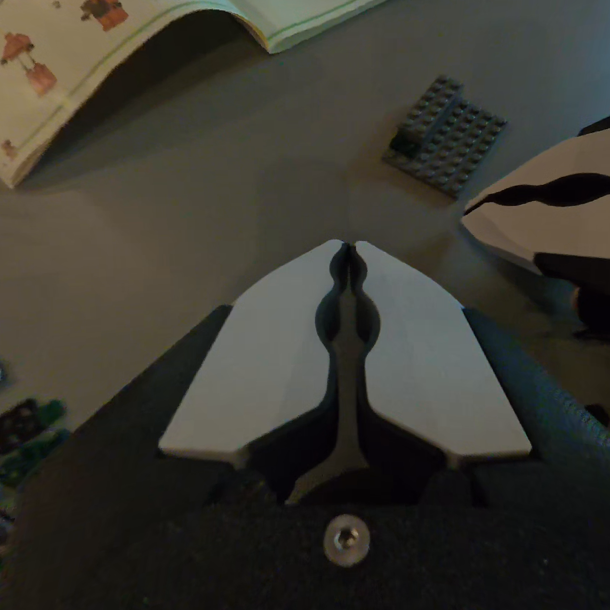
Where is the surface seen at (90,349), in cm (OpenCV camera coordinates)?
(-9.5, 1.8, 19.5)

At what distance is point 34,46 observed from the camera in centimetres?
21.9

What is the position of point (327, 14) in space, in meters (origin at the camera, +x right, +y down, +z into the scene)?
(0.017, -0.197, 0.245)

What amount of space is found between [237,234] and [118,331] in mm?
71

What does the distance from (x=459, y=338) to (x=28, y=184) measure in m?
0.247

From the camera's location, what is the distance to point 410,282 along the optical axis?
101 mm

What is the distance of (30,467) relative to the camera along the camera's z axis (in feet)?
0.583

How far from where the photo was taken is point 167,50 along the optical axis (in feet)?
0.837

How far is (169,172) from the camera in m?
0.223

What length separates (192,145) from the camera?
227 millimetres

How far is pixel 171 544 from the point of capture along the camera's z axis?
0.054 meters

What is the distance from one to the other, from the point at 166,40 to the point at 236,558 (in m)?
0.305

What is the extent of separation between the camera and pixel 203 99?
238 mm

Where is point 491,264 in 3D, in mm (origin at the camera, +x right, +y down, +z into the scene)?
(95, -21, 183)

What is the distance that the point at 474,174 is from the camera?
0.199 m
